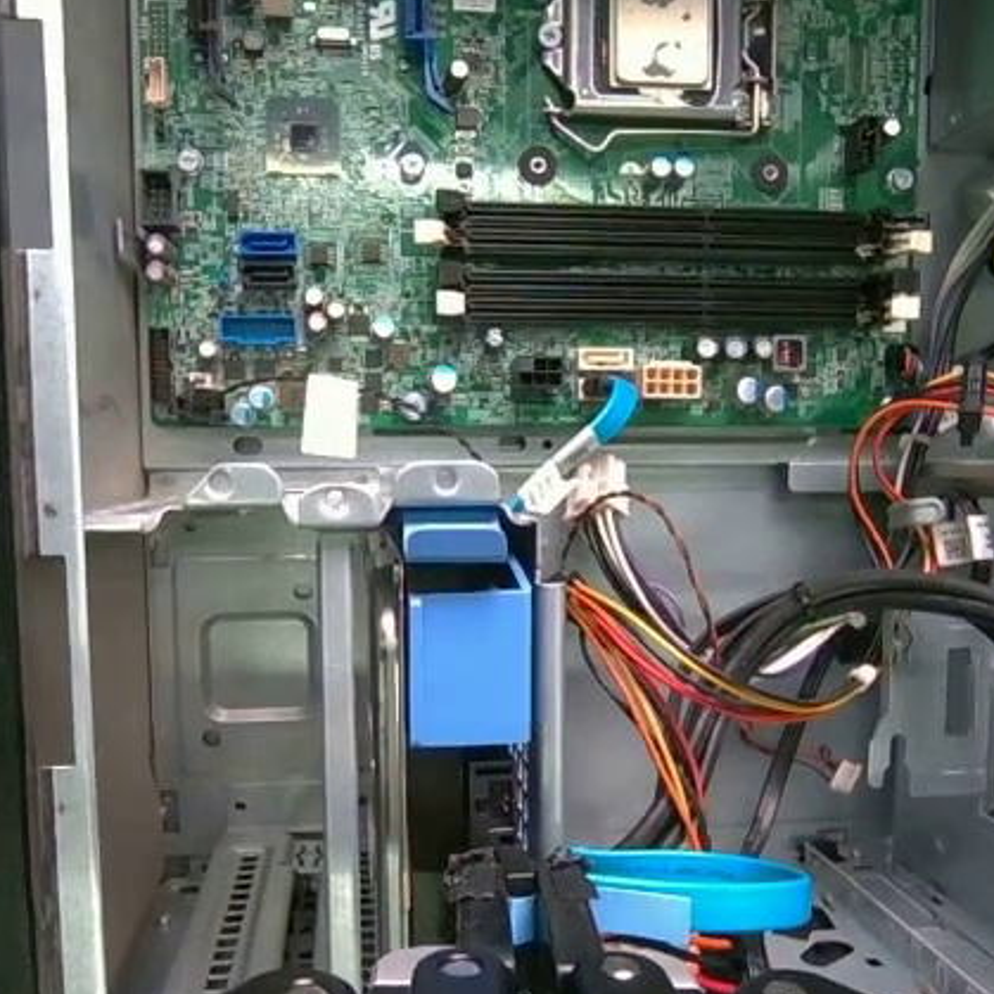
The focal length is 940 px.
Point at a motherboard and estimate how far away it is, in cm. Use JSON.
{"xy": [480, 188], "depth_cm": 29.1}
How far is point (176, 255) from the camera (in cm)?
28.3
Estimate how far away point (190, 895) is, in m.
0.27
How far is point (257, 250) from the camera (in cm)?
28.5
